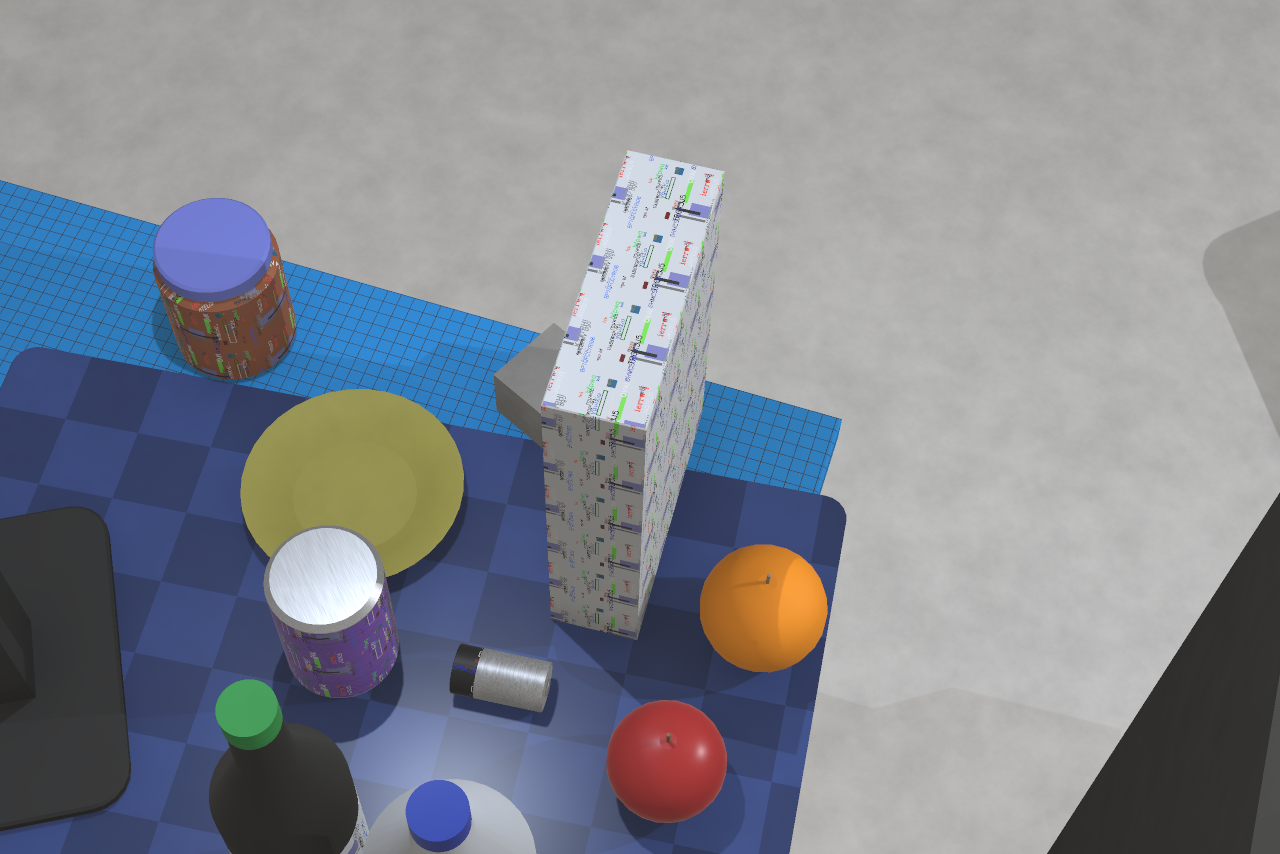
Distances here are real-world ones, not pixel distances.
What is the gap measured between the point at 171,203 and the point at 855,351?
0.89m

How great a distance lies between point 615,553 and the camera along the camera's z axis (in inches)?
46.34

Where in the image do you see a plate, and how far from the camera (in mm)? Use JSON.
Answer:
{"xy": [355, 474], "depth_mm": 1335}

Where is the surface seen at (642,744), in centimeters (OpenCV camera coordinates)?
(0.2, 19.4, 117.1)

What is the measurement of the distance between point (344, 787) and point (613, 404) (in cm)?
25.1

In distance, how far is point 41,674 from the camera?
1249 millimetres

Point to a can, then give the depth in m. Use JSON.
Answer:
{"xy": [332, 610], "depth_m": 1.166}

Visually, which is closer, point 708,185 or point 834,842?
point 708,185

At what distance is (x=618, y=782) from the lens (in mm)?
1179

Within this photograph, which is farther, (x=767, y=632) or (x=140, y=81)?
(x=140, y=81)

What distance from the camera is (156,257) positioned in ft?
4.24

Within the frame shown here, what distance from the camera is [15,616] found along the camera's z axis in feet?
4.01

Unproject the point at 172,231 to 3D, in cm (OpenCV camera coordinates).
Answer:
(-31.8, -13.3, 130.4)

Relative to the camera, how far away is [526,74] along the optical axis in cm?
256.0

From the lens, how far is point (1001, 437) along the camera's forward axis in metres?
2.29

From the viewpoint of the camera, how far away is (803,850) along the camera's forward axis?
6.654 feet

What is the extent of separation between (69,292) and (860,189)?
50.79 inches

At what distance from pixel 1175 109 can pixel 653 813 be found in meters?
1.68

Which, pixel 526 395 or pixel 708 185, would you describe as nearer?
pixel 708 185
